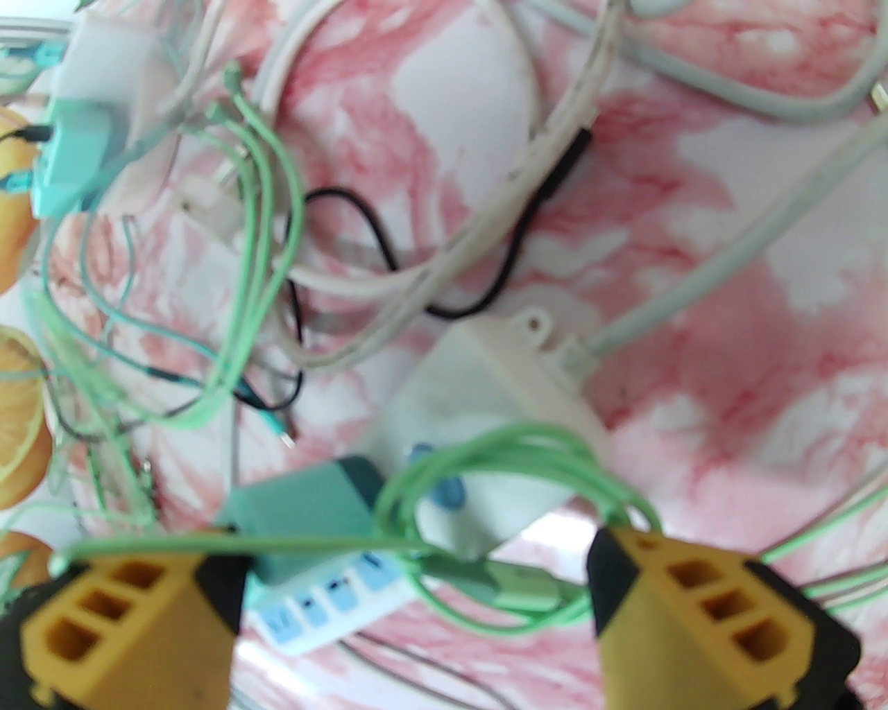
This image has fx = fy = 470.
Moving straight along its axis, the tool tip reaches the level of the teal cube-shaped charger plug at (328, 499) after 2 cm.
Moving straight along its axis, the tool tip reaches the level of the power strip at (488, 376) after 3 cm.
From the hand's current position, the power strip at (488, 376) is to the right.
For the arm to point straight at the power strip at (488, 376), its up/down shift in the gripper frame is 3 cm up.
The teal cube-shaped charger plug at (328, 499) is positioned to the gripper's left.
